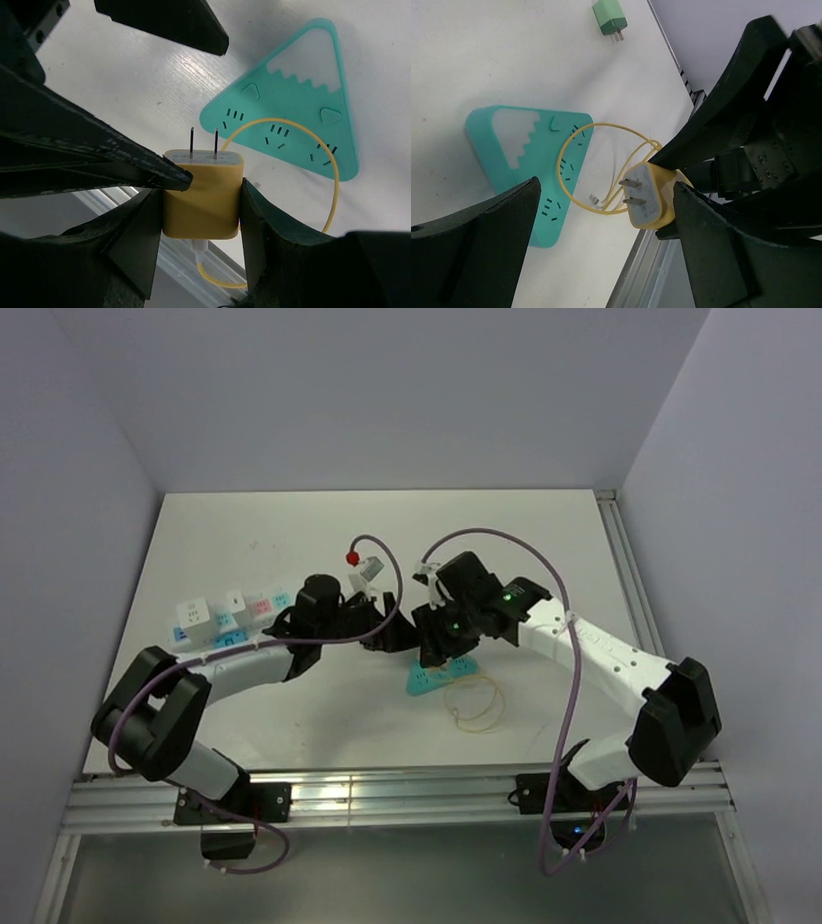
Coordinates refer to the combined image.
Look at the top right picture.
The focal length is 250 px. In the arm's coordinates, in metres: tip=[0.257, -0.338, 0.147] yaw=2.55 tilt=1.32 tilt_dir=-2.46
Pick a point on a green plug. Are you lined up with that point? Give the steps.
Green plug: at (610, 16)
Where the gripper would land if it went straight down: (503, 201)
Gap right in the image ≈ 0.102 m
Gap up in the image ≈ 0.275 m
Image right, in the arm's axes = (cos(yaw), sin(yaw)) = (cos(2.55), sin(2.55)) = (-0.830, 0.558)
Image up, in the arm's axes = (-sin(yaw), cos(yaw)) = (-0.558, -0.830)
Move = gap right * image right + gap up * image up = 0.102 * (-0.830, 0.558) + 0.275 * (-0.558, -0.830) = (-0.238, -0.171) m
New position = tip + move = (0.257, -0.338) + (-0.238, -0.171) = (0.019, -0.509) m
Length of the move = sqrt((-0.238)^2 + (-0.171)^2) = 0.293 m
Lined up (within 0.02 m)? 0.293 >= 0.02, so no
